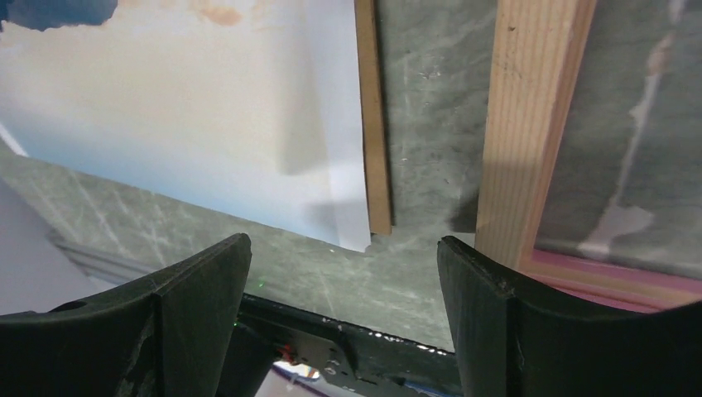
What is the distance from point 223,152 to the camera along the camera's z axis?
0.184 meters

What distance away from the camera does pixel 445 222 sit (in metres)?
0.156

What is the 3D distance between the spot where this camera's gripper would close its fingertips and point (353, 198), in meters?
0.025

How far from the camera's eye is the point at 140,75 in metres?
0.168

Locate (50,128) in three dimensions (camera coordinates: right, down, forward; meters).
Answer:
(-0.210, -0.047, 0.242)

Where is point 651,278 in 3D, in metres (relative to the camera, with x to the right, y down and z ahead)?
(0.109, 0.030, 0.132)

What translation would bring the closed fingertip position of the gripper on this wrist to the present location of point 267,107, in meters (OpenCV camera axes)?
(-0.032, -0.056, 0.001)

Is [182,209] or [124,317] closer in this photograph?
[124,317]

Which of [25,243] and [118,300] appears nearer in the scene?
[118,300]

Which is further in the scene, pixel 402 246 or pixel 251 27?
pixel 402 246

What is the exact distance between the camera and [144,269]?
36.8cm

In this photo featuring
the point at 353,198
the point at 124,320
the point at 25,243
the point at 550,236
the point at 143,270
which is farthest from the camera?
the point at 25,243

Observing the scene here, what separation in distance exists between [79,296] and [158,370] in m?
0.508

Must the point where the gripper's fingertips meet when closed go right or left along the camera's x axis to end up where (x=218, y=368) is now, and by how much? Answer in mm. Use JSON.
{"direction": "left", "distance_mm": 40}

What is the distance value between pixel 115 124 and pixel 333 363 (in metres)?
0.231

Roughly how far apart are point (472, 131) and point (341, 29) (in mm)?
55

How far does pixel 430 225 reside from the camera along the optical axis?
161 millimetres

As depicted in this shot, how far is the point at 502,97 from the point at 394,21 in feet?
0.138

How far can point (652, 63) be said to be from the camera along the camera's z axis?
0.090m

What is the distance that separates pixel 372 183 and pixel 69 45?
163 mm

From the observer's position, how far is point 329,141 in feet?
0.488

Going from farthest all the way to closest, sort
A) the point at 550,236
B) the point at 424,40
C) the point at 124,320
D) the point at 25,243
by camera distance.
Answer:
the point at 25,243, the point at 550,236, the point at 424,40, the point at 124,320

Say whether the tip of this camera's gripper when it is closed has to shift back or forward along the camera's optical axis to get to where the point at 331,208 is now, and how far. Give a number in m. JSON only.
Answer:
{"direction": "forward", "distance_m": 0.029}

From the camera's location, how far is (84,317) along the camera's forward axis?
0.204ft

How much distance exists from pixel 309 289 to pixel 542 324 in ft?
0.658

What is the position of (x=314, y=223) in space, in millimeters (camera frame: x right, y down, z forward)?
(-23, 14, 194)

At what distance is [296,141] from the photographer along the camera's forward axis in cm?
15.7
